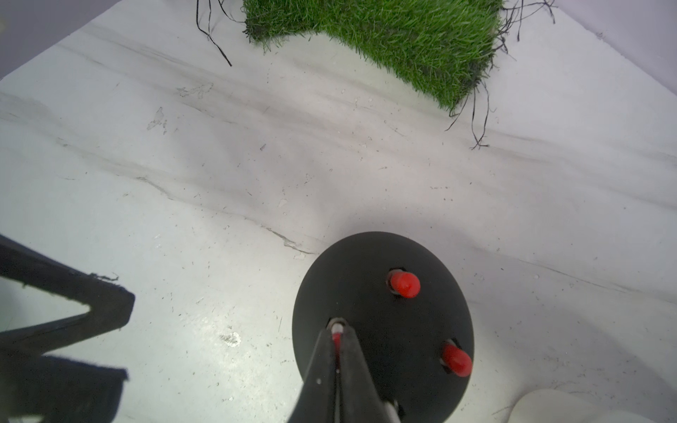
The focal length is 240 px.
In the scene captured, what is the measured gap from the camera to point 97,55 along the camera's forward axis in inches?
11.65

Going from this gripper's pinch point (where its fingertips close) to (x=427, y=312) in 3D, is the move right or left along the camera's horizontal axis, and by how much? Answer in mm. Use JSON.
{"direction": "right", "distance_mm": 47}

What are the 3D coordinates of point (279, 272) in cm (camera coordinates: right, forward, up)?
(-5.5, 23.6, -6.1)

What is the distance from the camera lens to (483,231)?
0.800ft

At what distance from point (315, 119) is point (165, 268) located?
8.43 inches

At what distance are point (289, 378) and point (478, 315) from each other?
0.185m

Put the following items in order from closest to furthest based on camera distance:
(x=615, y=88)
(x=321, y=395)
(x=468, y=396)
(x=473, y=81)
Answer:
1. (x=321, y=395)
2. (x=468, y=396)
3. (x=473, y=81)
4. (x=615, y=88)

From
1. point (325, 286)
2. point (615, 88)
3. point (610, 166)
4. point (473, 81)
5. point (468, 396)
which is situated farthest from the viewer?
point (615, 88)

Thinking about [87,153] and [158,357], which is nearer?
[158,357]

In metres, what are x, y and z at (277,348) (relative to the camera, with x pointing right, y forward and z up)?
(-0.053, 0.221, -0.123)

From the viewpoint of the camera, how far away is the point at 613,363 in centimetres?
21.7

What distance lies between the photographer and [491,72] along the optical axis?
0.285m

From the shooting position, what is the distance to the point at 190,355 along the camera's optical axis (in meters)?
0.220

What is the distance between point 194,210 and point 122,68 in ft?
0.663

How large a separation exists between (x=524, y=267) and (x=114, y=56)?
522mm

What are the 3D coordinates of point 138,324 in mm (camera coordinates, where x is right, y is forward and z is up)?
(-186, 226, -105)

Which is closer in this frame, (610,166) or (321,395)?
(321,395)

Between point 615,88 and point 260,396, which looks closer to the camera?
point 260,396

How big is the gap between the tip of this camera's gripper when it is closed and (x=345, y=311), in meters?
0.031

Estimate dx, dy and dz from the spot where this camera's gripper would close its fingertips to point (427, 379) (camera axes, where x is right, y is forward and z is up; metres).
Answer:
(0.044, 0.017, -0.026)

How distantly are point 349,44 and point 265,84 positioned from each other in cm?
11.0

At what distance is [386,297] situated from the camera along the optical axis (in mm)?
123

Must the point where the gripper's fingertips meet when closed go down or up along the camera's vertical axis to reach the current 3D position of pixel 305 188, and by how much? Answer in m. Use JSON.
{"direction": "up", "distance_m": 0.068}

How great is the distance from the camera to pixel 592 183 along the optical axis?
0.254 meters

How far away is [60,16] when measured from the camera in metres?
0.313

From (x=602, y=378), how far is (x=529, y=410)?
8.8 cm

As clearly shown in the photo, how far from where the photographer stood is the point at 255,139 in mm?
268
